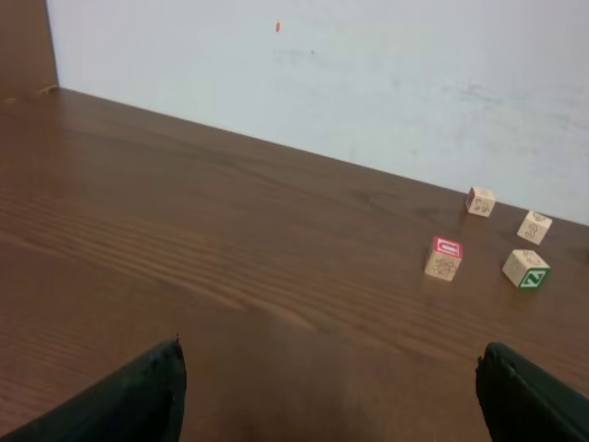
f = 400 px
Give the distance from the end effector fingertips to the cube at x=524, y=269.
383 mm
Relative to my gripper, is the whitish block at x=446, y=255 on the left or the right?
right
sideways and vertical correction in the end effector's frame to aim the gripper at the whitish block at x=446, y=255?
114 mm right; 138 mm down
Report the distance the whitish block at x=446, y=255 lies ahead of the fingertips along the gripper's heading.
278 mm
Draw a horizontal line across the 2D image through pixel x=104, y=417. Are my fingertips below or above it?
above
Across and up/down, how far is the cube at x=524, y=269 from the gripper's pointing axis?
202 mm right; 158 mm down
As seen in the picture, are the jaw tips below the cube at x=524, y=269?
yes
